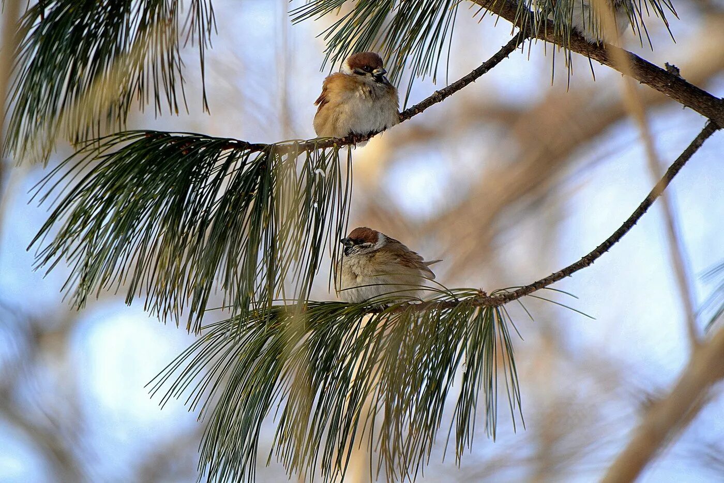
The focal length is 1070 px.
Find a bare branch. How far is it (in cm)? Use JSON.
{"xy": [596, 252], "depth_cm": 111.3}
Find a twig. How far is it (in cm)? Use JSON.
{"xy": [404, 114], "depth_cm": 113.6}
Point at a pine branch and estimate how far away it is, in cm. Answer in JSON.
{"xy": [200, 215], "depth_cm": 102.7}
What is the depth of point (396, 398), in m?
1.102
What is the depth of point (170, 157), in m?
1.027
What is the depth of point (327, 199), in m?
1.054
